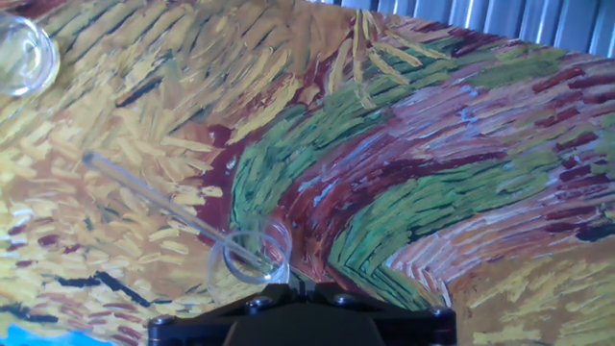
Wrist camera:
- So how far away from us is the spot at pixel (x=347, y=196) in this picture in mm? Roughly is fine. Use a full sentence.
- From the viewpoint of this photo, the spot at pixel (x=347, y=196) is 488 mm away.
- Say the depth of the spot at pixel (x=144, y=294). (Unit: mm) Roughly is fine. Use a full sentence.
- Relative to the camera, the spot at pixel (x=144, y=294) sits at a depth of 505 mm.
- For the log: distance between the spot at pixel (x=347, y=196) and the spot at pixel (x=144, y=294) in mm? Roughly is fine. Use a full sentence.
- The spot at pixel (x=144, y=294) lies at a distance from the spot at pixel (x=347, y=196) of about 261 mm.
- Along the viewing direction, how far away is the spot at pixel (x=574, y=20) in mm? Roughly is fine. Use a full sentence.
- The spot at pixel (x=574, y=20) lies at roughly 465 mm from the camera.
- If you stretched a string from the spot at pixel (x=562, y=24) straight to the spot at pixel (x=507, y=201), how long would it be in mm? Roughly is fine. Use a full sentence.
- The estimated distance from the spot at pixel (x=507, y=201) to the spot at pixel (x=562, y=24) is 198 mm.
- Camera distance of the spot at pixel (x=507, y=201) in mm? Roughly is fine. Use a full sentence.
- The spot at pixel (x=507, y=201) lies at roughly 484 mm from the camera.
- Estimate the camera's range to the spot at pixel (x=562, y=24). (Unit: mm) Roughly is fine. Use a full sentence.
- The distance from the camera to the spot at pixel (x=562, y=24) is 465 mm.
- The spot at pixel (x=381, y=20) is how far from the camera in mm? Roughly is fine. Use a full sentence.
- The camera sees the spot at pixel (x=381, y=20) at a depth of 468 mm.
